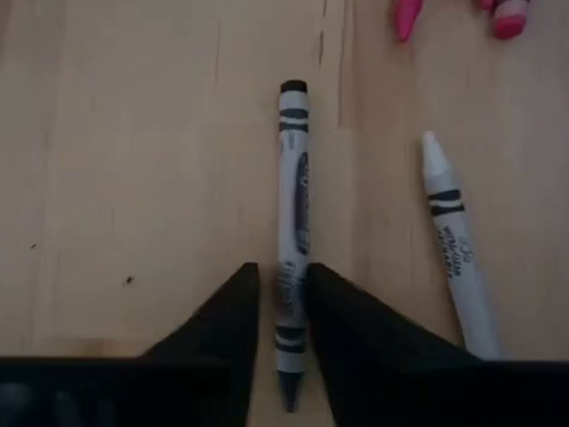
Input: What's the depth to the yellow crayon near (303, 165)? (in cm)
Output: No yellow crayon in view, so I can't say.
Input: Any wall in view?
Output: no
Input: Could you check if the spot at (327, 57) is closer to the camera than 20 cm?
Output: yes
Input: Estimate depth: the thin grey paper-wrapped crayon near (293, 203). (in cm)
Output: About 10.1 cm.
